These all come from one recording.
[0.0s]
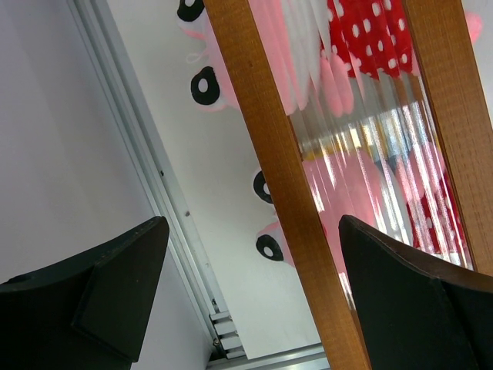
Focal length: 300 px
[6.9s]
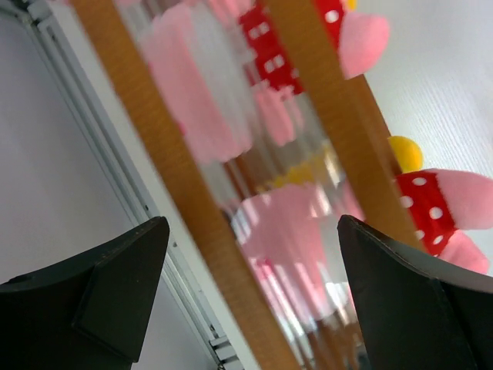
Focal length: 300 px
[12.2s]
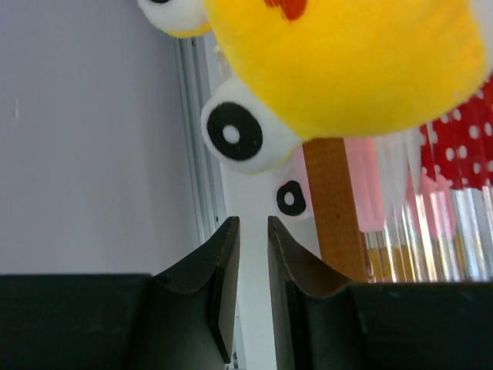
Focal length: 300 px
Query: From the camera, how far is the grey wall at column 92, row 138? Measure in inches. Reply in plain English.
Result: The estimated depth of the grey wall at column 92, row 138 from the camera is 14.3 in.
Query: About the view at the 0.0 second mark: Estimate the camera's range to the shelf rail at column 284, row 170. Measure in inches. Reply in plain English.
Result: Seen from the camera, the shelf rail at column 284, row 170 lies at a depth of 5.8 in.
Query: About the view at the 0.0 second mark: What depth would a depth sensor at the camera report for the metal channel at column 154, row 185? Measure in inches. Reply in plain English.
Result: The estimated depth of the metal channel at column 154, row 185 from the camera is 19.6 in.
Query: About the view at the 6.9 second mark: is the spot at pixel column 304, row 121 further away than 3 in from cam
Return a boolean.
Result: true
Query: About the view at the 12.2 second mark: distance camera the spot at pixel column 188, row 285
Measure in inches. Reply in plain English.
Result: The depth of the spot at pixel column 188, row 285 is 2.7 in.
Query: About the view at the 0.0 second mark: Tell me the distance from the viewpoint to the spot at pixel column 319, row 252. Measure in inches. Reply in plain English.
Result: The spot at pixel column 319, row 252 sits 6.0 in from the camera.
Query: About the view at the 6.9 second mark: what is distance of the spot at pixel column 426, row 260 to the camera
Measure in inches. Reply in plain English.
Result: The spot at pixel column 426, row 260 lies at roughly 3.4 in from the camera.
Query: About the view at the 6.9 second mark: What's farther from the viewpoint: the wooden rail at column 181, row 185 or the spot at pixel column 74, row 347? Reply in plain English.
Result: Of the wooden rail at column 181, row 185 and the spot at pixel column 74, row 347, the one farther from the camera is the wooden rail at column 181, row 185.
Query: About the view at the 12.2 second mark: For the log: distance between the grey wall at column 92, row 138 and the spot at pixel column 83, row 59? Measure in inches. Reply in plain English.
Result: The direct distance between the grey wall at column 92, row 138 and the spot at pixel column 83, row 59 works out to 3.8 in.
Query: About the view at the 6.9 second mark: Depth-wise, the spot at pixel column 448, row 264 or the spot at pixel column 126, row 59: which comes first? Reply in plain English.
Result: Of the spot at pixel column 448, row 264 and the spot at pixel column 126, row 59, the lower depth value goes to the spot at pixel column 448, row 264.
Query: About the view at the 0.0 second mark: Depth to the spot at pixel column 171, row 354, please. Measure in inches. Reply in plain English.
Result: In camera coordinates, the spot at pixel column 171, row 354 has a depth of 17.9 in.
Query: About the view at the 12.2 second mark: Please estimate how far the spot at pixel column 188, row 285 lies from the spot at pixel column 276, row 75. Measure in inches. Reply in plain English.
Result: Measured point to point, the spot at pixel column 188, row 285 and the spot at pixel column 276, row 75 are 2.7 in apart.
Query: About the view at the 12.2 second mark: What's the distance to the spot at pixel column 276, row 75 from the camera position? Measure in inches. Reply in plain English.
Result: The spot at pixel column 276, row 75 sits 3.8 in from the camera.
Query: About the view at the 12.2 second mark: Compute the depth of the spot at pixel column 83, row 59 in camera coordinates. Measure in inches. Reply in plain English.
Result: Looking through the camera, the spot at pixel column 83, row 59 is about 14.2 in away.
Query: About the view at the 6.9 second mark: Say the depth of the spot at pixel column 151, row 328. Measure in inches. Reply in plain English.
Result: The spot at pixel column 151, row 328 appears at a camera distance of 18.3 in.
